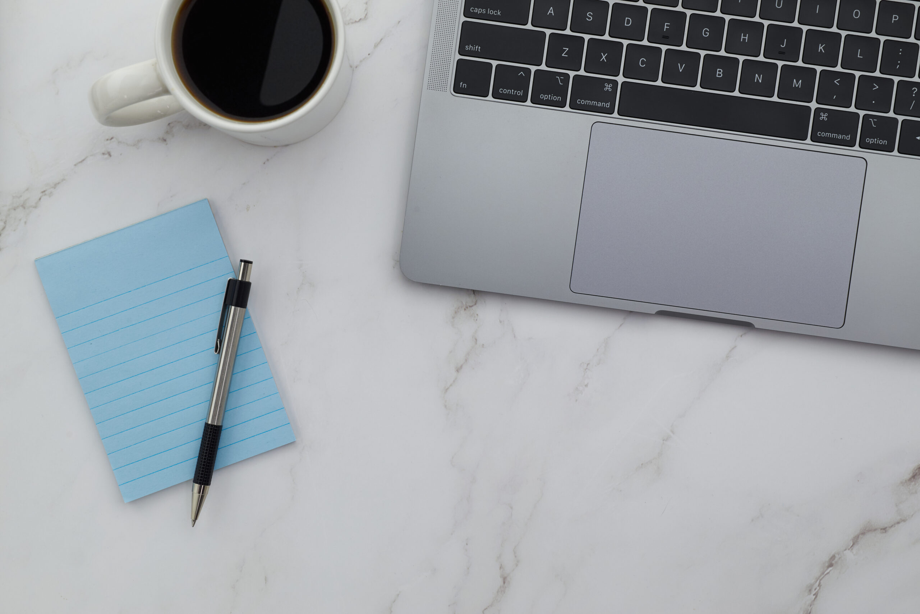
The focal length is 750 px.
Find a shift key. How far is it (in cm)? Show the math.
Pixel: (502, 43)
Opposite edges: (460, 37), (542, 49)
Size in the image = √((542 - 460)² + (49 - 37)²) = 83 px
Real size ≈ 4.0 cm
Distance from the camera = focal length · real size / size in the image = 750 · 4.0 / 83 = 36.1 cm
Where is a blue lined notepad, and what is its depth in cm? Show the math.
Pixel: (159, 346)
Opposite edges: (118, 231), (192, 473)
Size in the image = √((192 - 118)² + (473 - 231)²) = 253 px
Real size ≈ 13.2 cm
Distance from the camera = focal length · real size / size in the image = 750 · 13.2 / 253 = 39.1 cm
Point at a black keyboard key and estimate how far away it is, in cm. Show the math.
Pixel: (715, 109)
Opposite edges: (621, 98), (806, 123)
Size in the image = √((806 - 621)² + (123 - 98)²) = 187 px
Real size ≈ 9.1 cm
Distance from the camera = focal length · real size / size in the image = 750 · 9.1 / 187 = 36.5 cm
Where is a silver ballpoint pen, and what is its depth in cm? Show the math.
Pixel: (221, 383)
Opposite edges: (193, 525), (245, 260)
Size in the image = √((245 - 193)² + (525 - 260)²) = 270 px
Real size ≈ 13.7 cm
Distance from the camera = focal length · real size / size in the image = 750 · 13.7 / 270 = 38.1 cm
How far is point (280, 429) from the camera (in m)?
0.391
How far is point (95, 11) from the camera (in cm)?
39.4
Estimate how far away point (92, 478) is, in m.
0.398
